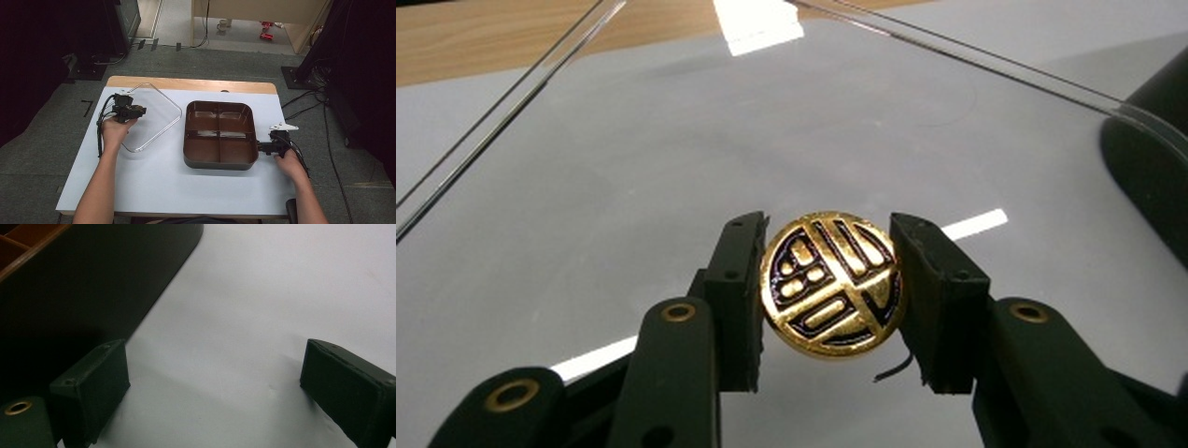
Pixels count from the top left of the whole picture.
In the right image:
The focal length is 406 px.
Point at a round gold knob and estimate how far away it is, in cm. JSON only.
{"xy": [830, 280], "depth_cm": 9.0}
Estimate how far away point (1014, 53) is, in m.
0.25
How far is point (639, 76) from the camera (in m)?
0.21
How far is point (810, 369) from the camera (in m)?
0.15
